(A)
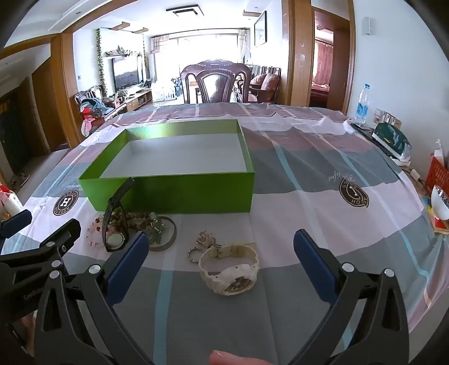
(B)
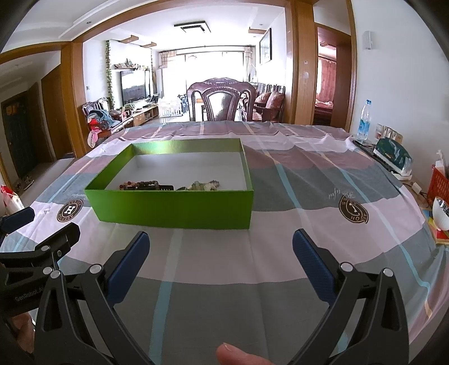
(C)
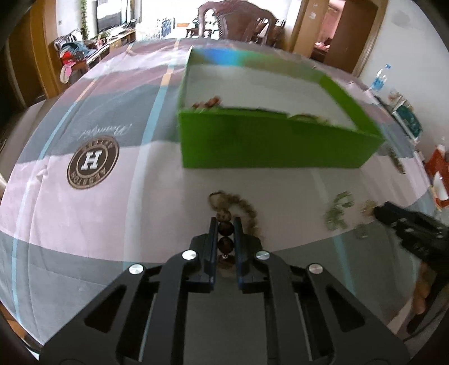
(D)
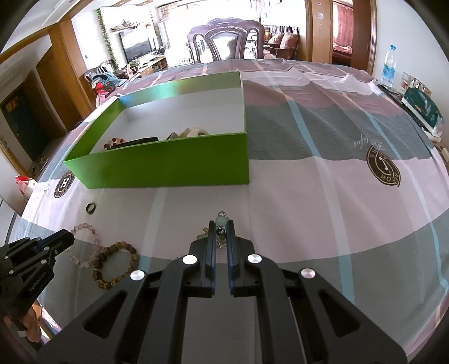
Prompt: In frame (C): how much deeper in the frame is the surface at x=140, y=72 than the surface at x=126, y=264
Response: Around 7.5 in deeper.

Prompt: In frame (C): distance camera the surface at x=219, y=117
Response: Depth: 5.0 in.

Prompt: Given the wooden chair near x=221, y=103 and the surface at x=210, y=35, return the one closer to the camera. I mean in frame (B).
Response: Looks like the wooden chair near x=221, y=103.

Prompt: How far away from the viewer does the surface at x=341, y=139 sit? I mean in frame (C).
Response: The camera is 6.3 in from the surface at x=341, y=139.

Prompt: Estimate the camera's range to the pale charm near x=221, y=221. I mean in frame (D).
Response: It's 4.6 in away.

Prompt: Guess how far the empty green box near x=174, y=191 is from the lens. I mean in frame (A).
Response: Around 8.9 in.

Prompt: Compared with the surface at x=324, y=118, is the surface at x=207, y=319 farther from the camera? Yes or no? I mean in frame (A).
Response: no

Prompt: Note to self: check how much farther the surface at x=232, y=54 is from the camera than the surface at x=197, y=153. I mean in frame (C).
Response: Just about 3.4 in.

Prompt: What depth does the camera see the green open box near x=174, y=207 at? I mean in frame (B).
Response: Looks like 9.3 in.

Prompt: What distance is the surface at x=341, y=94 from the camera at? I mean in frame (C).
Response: Estimated at 9.4 in.

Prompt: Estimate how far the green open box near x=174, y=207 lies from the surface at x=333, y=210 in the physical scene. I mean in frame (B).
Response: Straight line: 11.3 in.

